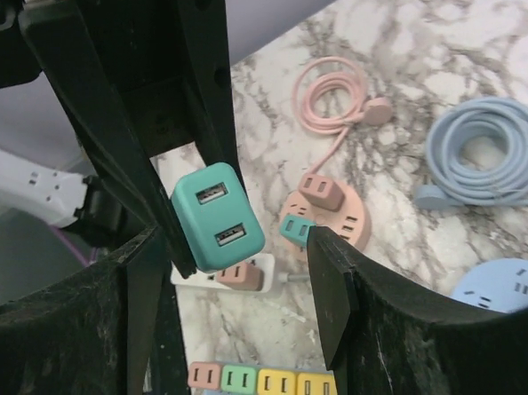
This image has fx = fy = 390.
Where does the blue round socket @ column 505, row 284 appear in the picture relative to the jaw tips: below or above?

below

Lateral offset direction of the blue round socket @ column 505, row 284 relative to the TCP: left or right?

right

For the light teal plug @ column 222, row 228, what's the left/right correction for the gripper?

left: 0.2 inches

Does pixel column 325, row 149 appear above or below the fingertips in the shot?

above

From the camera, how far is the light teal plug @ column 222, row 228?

approximately 6.0 inches

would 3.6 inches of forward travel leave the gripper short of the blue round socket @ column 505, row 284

no

